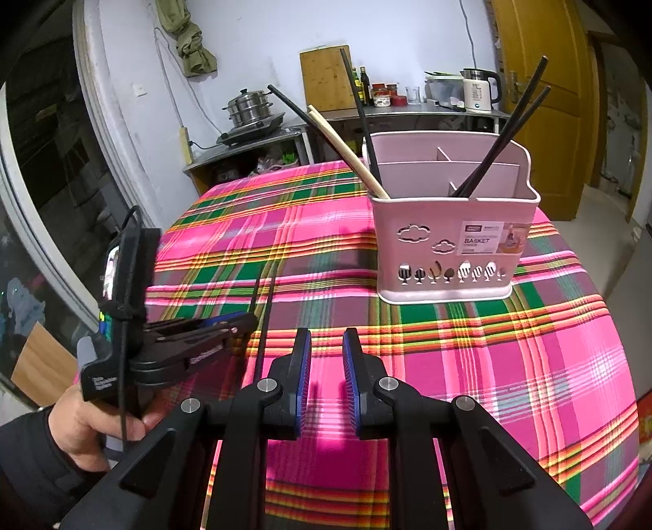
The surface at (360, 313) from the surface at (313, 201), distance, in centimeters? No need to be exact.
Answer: 26 centimeters
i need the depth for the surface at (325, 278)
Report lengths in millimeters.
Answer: 283 millimeters
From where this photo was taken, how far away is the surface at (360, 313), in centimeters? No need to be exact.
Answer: 24 centimeters
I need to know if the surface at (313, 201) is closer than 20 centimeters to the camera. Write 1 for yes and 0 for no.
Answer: 0
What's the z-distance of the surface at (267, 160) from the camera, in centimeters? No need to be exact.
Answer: 127 centimeters
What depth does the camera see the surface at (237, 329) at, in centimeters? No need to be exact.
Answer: 22 centimeters
